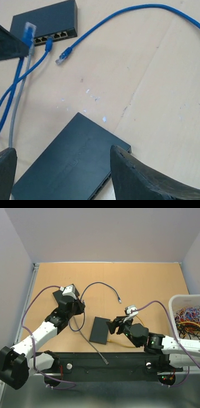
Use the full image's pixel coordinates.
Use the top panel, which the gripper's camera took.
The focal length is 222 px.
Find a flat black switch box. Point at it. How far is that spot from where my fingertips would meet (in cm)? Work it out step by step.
Where the fingertips would meet: pixel (62, 152), depth ≈ 14.9 cm
Flat black switch box: pixel (69, 195), depth ≈ 29.0 cm
Ahead = object depth - fingertip depth = 29.0 - 14.9 = 14.1 cm
Right of the fingertips ≈ 0.4 cm
Down from the fingertips ≈ 7.5 cm
Distance = sqrt(ahead^2 + right^2 + down^2) = sqrt(14.1^2 + 0.4^2 + 7.5^2) = 16.0 cm
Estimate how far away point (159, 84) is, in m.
0.356
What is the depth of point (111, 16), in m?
0.461
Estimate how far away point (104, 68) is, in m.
0.405
